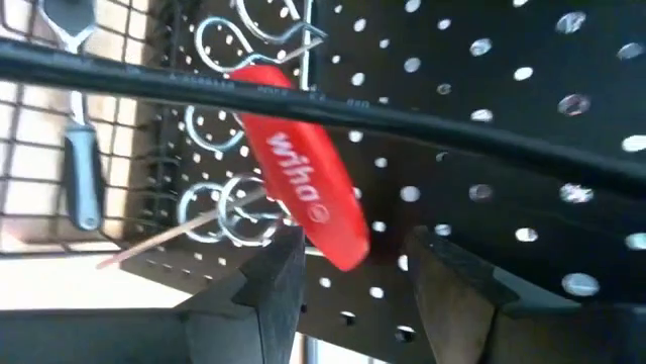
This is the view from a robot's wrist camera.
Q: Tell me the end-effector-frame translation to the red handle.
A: left by 17 mm / up by 19 mm / forward by 4 mm
